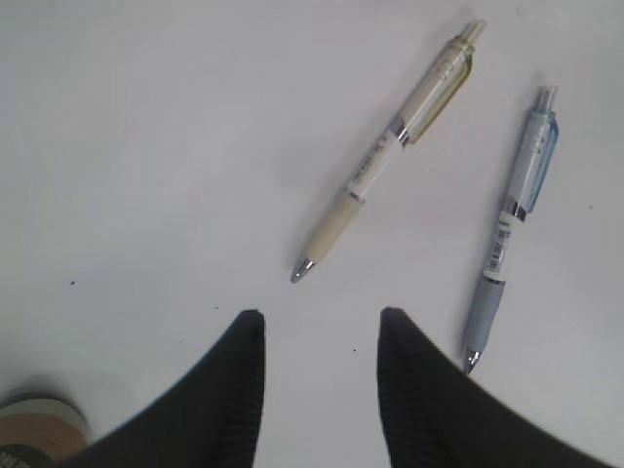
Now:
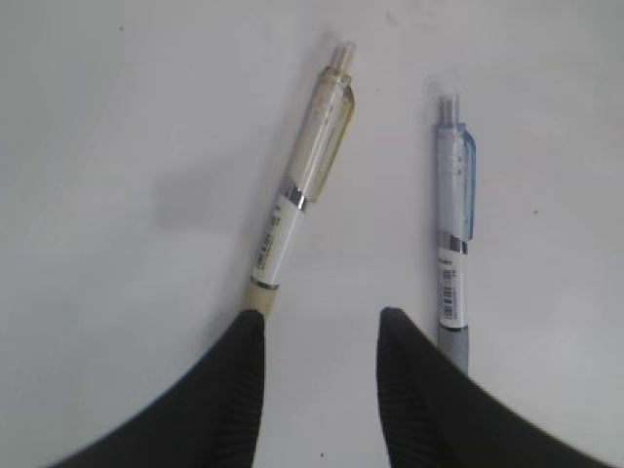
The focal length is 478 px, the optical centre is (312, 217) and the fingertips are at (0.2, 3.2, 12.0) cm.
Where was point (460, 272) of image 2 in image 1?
[513, 236]
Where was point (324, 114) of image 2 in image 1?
[444, 72]
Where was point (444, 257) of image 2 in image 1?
[503, 220]
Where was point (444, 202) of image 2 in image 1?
[518, 173]
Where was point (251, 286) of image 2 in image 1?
[344, 194]
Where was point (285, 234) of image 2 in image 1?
[383, 161]
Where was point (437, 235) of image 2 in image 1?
[503, 199]
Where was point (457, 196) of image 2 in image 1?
[532, 171]
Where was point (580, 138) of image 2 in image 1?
out of view
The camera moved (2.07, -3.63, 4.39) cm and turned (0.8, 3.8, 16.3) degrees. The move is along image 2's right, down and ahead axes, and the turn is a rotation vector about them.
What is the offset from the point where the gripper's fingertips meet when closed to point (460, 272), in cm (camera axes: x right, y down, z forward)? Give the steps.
In image 1: (513, 236)
Lens distortion: small
Corrected for the turn = (513, 236) rotated by (-0.8, -3.8, -16.3) degrees = (475, 191)
Shift in y = 191 - 272 = -81 px
Pixels from centre = 191 - 217 = -26 px
Depth = (focal length * move down - pixels from centre * move ahead) / shift = (478 * (-3.63) - (-26) * 4.39) / (-81) = (-1735.14 - (-114.14)) / (-81) = -1621 / (-81) = 20.0 cm
Right of the camera = (x - centre x) * depth / focal length = (460 - 312) * 20.0 / 478 = 6.2 cm
Down from the camera = (y - centre y) * depth / focal length = (272 - 217) * 20.0 / 478 = 2.3 cm
Offset = (right, down, depth) - fingertips = (6.2, 2.3, 20.0) - (0.2, 3.2, 12.0) = (6.0, -0.9, 8.0) cm
Between the fingers? no
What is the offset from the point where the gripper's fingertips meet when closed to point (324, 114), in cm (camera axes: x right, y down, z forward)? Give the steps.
In image 1: (444, 72)
Lens distortion: small
Corrected for the turn = (444, 72) rotated by (-0.8, -3.8, -16.3) degrees = (366, 55)
Shift in y = 55 - 114 = -59 px
Pixels from centre = 55 - 217 = -162 px
Depth = (focal length * move down - pixels from centre * move ahead) / shift = (478 * (-3.63) - (-162) * 4.39) / (-59) = (-1735.14 - (-711.18)) / (-59) = -1023.96 / (-59) = 17.4 cm
Right of the camera = (x - centre x) * depth / focal length = (324 - 312) * 17.4 / 478 = 0.4 cm
Down from the camera = (y - centre y) * depth / focal length = (114 - 217) * 17.4 / 478 = -3.7 cm
Offset = (right, down, depth) - fingertips = (0.4, -3.7, 17.4) - (0.2, 3.2, 12.0) = (0.2, -6.9, 5.4) cm
Between the fingers? no
